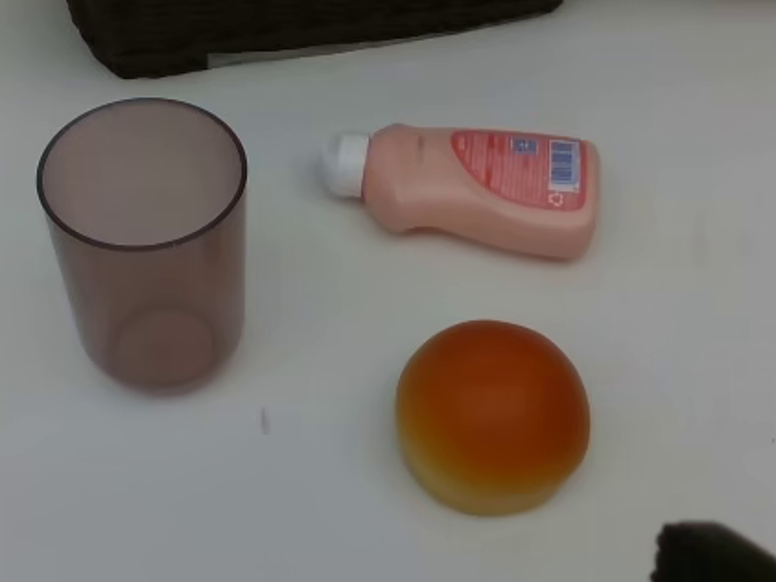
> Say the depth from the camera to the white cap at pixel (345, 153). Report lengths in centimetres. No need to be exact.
47 centimetres.
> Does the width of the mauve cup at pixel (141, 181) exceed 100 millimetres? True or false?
False.
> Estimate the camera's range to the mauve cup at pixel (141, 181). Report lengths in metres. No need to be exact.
0.39 metres.
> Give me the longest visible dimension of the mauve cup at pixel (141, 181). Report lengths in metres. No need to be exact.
0.11 metres.
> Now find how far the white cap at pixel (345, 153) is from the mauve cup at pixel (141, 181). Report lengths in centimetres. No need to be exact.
11 centimetres.
